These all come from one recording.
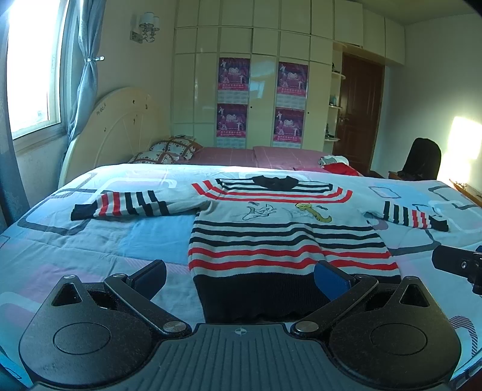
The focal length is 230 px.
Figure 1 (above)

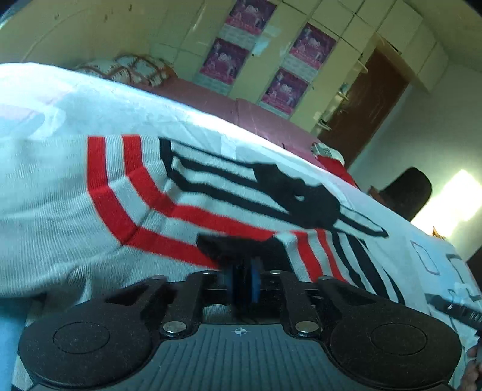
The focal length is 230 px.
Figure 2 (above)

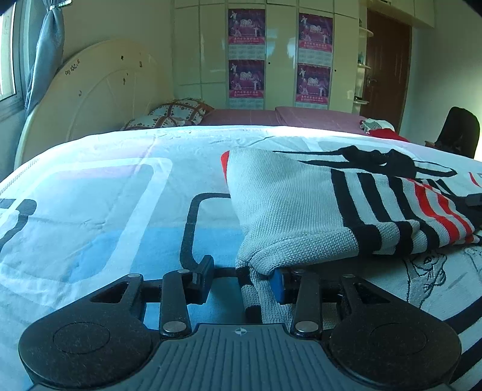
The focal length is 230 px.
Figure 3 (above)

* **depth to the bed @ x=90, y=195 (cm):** 22
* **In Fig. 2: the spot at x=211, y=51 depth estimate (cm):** 200
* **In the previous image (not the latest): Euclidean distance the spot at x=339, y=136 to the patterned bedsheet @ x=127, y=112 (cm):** 357
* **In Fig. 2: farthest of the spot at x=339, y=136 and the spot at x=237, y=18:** spot at x=339, y=136
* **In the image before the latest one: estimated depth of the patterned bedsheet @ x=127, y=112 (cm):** 23
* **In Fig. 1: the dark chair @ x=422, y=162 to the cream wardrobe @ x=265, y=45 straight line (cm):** 260
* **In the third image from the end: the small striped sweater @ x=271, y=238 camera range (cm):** 47
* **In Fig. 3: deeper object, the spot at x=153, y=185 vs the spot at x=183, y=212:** spot at x=153, y=185
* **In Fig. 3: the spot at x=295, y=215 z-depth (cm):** 15
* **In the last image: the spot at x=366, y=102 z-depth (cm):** 258
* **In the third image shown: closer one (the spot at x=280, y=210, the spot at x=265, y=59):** spot at x=280, y=210
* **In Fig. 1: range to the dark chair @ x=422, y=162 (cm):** 228
